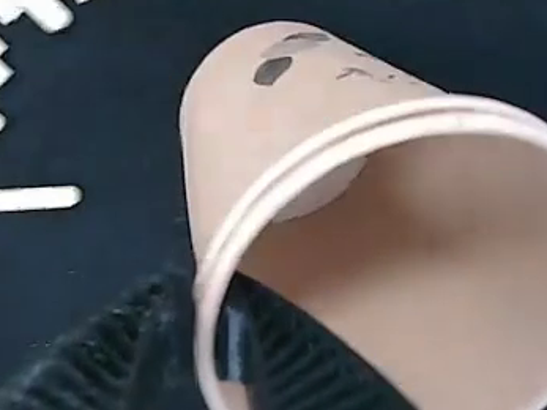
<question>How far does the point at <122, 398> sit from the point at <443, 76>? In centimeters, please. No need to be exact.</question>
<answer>17</answer>
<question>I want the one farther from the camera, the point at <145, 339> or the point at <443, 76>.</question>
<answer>point at <443, 76></answer>
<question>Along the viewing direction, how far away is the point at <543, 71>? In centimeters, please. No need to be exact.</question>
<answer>24</answer>
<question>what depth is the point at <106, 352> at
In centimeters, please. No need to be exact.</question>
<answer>11</answer>
